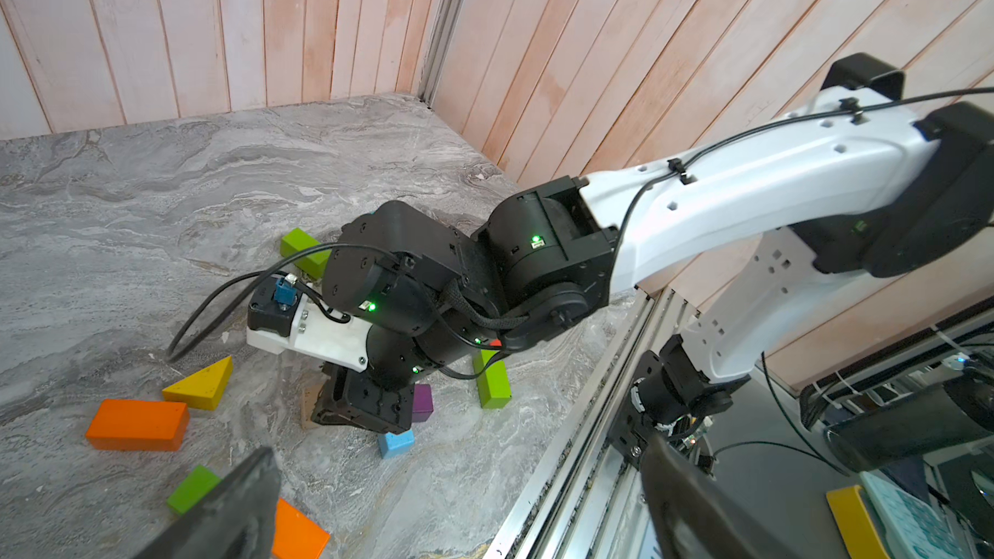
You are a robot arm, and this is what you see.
> What is the two-direction offset between the gripper axis and the green brick at 186,490? Use metres. Answer in a sentence.
Slide 0.211 m to the left and 0.196 m down.
> Do I correct left or right to get aligned with the orange block at 131,424? Tell me briefly.
Easy: left.
> How much distance separates the camera from the orange block at 131,424? Use metres. Tell me briefly.
Looks like 0.296 m.
> What's the depth of the green brick at 186,490 in this frame? Use metres. Tell me briefly.
Roughly 0.283 m.
